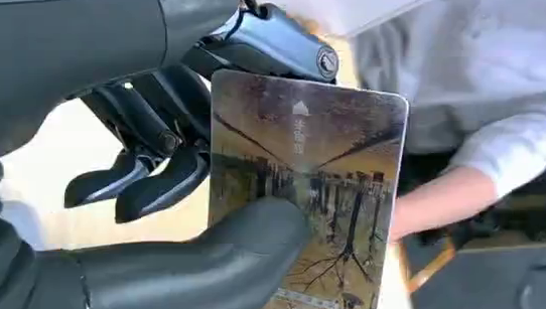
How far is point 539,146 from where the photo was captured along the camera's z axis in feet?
1.812

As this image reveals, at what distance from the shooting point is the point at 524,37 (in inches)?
22.30

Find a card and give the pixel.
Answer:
(305, 218)

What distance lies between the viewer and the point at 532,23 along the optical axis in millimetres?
561

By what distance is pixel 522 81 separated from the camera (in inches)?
22.76

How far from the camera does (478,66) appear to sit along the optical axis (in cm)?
60.2

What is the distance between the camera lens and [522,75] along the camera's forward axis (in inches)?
22.66

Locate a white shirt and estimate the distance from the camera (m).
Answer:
(512, 76), 0.582 m
